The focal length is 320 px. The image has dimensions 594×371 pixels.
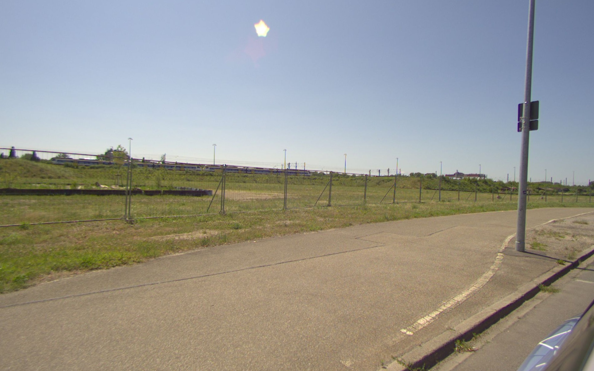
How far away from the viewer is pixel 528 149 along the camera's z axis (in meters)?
7.52

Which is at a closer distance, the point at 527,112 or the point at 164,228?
the point at 527,112

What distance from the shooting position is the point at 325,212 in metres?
14.2

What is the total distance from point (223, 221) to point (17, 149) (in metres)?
5.41

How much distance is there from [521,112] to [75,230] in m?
11.3

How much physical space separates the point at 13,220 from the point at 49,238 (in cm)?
390

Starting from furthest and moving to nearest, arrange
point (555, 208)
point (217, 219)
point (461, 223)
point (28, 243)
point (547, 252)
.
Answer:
point (555, 208), point (461, 223), point (217, 219), point (547, 252), point (28, 243)

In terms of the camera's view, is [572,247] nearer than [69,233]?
No

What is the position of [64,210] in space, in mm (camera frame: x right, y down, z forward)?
(-8959, 928, 12243)

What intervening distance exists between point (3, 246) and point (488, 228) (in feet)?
43.3

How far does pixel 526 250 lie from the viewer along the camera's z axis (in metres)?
7.53

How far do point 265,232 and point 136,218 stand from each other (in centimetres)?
513

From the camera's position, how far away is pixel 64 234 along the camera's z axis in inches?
291

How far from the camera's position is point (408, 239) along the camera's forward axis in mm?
8344

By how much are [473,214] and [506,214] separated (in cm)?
298

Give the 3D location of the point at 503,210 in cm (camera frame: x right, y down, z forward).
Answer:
(1251, 149, 1973)

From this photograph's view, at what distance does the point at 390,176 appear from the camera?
21.3m

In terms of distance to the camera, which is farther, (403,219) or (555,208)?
(555,208)

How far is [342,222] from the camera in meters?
10.7

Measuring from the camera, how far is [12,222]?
8.75 meters

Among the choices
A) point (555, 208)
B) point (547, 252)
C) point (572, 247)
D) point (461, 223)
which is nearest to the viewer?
point (547, 252)

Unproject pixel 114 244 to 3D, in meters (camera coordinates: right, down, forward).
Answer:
(-3.68, 1.15, 6.41)

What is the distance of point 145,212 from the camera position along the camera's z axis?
11.8 meters
